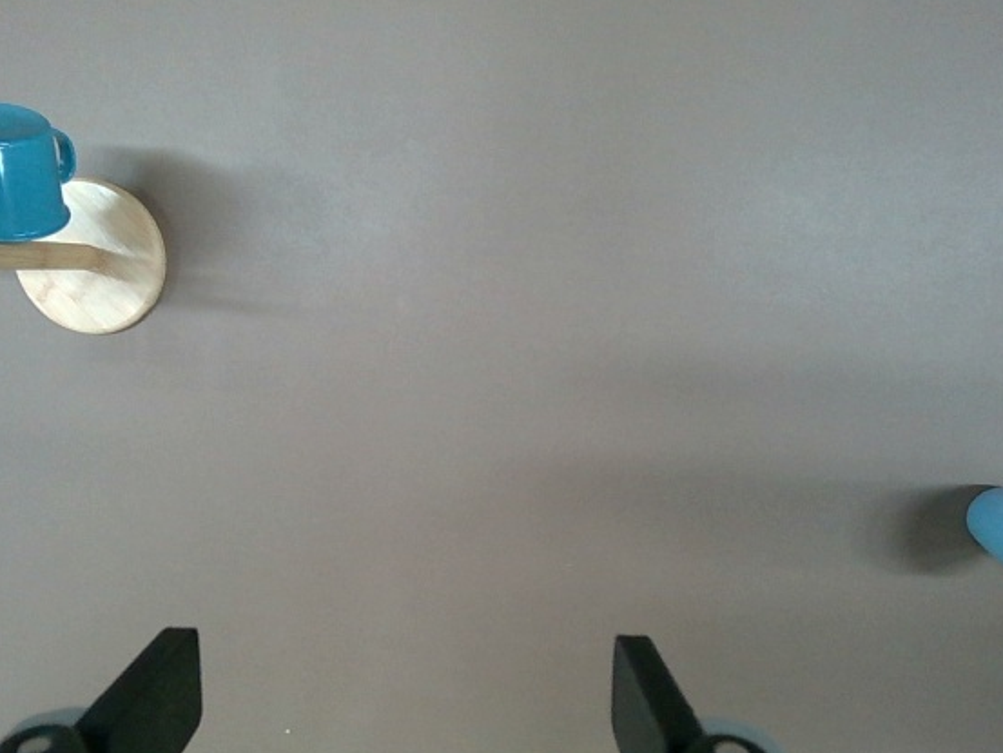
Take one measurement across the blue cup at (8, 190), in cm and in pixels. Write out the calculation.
Actual size: about 9.0 cm
Endpoints: (8, 104), (8, 240)
Size in the image = 240 - 104 = 136 px
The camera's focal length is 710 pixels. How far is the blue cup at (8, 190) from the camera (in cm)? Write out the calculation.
Depth = focal length * actual size / size in the image = 710 * 9.0 / 136 = 47.0 cm
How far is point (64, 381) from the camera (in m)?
0.635
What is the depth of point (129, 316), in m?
0.605
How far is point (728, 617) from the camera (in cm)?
64.9
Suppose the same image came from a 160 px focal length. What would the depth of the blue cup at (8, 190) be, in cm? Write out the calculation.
Depth = focal length * actual size / size in the image = 160 * 9.0 / 136 = 10.6 cm
